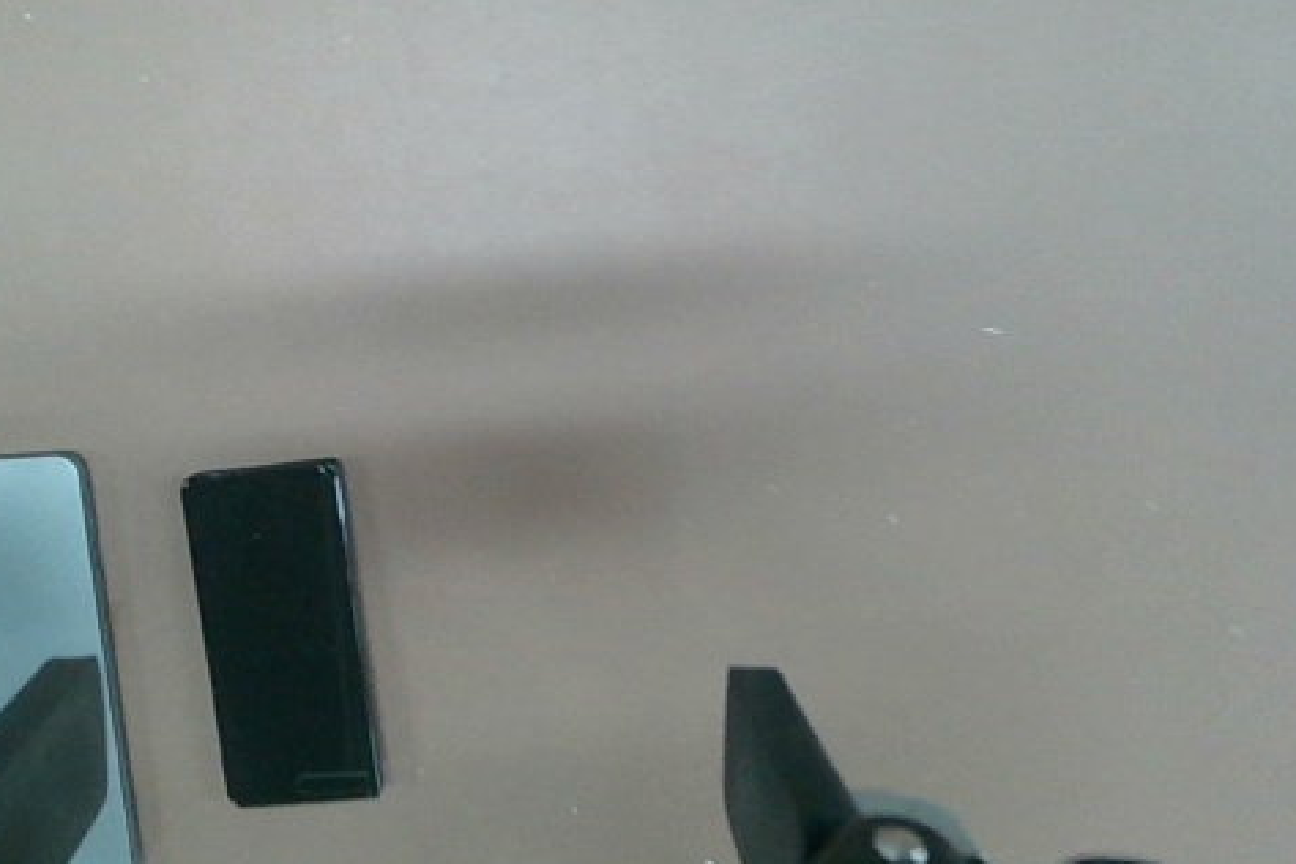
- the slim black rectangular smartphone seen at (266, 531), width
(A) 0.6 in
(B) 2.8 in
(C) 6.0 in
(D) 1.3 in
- B
